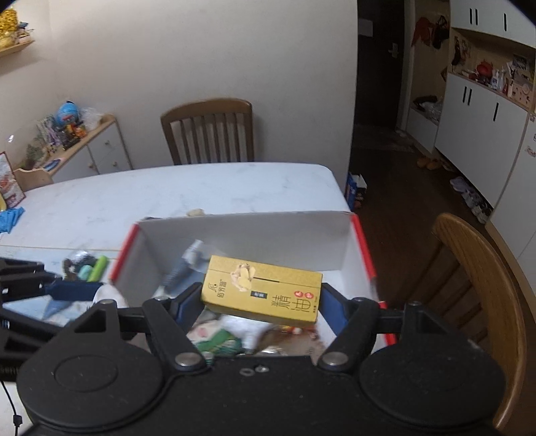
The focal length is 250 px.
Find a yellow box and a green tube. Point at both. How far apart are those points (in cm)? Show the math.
Yellow box: pixel (281, 295), depth: about 12.8 cm
Green tube: pixel (99, 268), depth: about 36.6 cm
Difference across the image: about 29.8 cm
Depth difference = 36.6 - 12.8 = 23.8 cm
Distance = sqrt(difference across the image^2 + depth difference^2) = sqrt(29.8^2 + 23.8^2) = 38.1 cm
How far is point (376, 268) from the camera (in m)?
1.244
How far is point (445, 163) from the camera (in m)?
1.882
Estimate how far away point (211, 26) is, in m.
0.842
